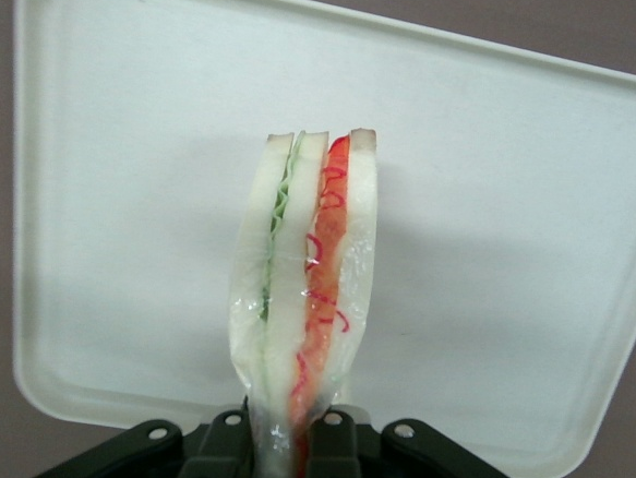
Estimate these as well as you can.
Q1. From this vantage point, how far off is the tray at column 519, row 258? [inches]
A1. about 10.1 inches

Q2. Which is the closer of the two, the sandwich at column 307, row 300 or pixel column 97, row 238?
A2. the sandwich at column 307, row 300

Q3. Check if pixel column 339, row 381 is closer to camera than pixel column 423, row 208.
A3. yes

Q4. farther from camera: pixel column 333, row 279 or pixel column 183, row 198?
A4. pixel column 183, row 198

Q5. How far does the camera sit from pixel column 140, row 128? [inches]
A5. about 9.4 inches

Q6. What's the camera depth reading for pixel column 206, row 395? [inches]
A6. about 10.9 inches

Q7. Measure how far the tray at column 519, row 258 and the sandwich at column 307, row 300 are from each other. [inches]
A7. about 7.0 inches

